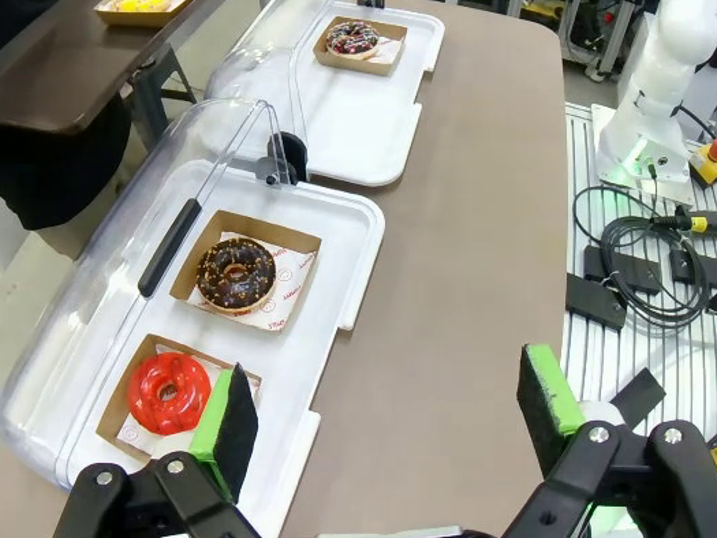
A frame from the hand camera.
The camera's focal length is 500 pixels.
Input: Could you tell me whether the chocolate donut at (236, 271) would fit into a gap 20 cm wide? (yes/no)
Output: Yes
